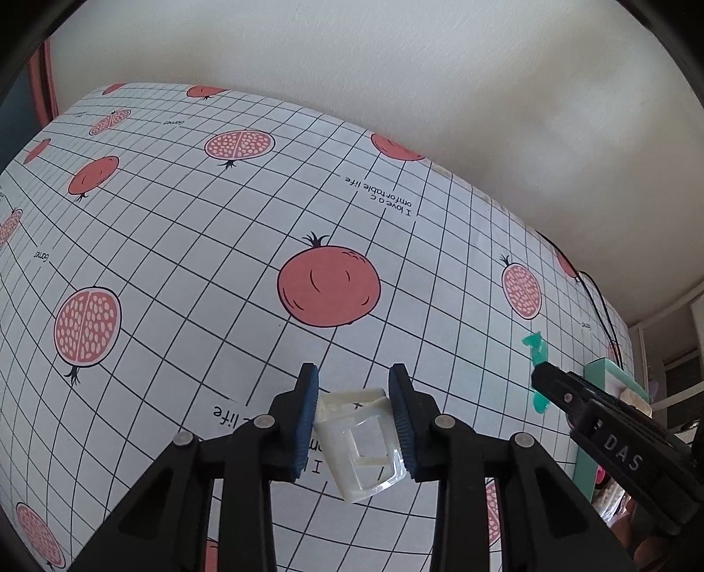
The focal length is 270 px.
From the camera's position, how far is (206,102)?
232 mm

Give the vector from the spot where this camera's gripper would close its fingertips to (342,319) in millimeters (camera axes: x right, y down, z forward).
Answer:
(-5, -24, 36)

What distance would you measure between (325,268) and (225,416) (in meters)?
0.111

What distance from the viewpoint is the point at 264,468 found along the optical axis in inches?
2.46

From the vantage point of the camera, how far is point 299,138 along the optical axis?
9.24 inches

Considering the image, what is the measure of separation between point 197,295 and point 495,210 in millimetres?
313

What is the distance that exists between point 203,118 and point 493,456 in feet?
1.186

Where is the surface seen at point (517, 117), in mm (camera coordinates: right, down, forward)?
(198, -220, 219)

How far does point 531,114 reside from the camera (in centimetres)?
20.7

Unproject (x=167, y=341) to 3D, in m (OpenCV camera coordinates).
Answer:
(-0.106, 0.023, 0.130)

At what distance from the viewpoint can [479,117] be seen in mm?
242

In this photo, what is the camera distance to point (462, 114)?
24.7 centimetres

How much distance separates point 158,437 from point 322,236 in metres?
0.169

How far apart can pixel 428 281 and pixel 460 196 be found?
0.136 meters

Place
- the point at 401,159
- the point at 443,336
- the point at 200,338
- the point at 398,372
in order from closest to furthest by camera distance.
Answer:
the point at 398,372, the point at 200,338, the point at 443,336, the point at 401,159

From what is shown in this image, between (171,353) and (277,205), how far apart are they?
0.129 meters

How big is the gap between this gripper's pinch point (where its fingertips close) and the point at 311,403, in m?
0.036

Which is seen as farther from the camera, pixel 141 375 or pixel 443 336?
pixel 443 336

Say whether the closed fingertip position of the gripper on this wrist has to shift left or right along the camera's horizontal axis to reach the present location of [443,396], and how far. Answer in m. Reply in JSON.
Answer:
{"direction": "right", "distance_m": 0.061}

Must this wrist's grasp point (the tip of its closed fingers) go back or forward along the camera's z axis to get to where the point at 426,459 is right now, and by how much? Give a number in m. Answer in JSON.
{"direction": "back", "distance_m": 0.063}

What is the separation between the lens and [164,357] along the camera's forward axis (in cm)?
12.6

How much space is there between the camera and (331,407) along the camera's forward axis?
11.0 cm

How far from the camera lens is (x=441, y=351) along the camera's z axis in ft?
0.580

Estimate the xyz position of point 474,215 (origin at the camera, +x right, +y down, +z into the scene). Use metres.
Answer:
(0.130, -0.092, 0.256)

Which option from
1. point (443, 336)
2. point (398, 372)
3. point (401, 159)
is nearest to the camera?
point (398, 372)

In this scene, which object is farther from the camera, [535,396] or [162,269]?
[535,396]

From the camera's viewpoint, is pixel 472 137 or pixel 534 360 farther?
pixel 472 137
